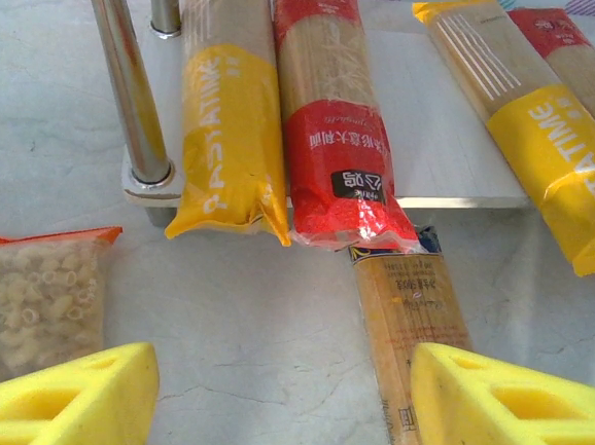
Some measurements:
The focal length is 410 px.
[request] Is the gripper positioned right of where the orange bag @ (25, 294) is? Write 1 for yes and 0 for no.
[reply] 1
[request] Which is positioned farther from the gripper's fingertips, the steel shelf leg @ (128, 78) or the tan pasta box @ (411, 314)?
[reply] the tan pasta box
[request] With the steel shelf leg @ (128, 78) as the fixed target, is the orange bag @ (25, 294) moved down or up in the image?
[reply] up
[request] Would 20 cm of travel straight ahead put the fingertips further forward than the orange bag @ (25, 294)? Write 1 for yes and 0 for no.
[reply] 1
